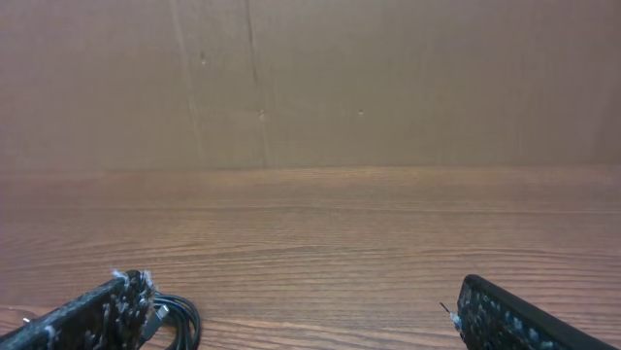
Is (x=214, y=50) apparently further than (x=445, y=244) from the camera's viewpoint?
Yes

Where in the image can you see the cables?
(175,319)

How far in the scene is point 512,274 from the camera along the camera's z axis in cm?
34.2

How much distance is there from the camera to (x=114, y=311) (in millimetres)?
77

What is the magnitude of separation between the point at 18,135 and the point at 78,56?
0.27 metres

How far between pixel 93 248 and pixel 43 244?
92 millimetres

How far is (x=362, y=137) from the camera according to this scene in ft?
1.99

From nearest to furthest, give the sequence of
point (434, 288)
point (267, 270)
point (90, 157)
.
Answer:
1. point (434, 288)
2. point (267, 270)
3. point (90, 157)

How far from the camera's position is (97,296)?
7.2 cm

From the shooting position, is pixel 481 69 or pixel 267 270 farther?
pixel 481 69

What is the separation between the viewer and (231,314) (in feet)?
1.06

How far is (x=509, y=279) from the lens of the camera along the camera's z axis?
337 millimetres

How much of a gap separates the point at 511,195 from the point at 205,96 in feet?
1.86

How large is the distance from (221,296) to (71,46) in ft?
1.95

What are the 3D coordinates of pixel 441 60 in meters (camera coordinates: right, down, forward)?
(0.227, -0.192, 0.534)

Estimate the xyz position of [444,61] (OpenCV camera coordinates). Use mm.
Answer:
(234, -191, 534)

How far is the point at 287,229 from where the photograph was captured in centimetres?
45.3

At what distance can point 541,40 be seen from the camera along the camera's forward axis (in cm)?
50.2
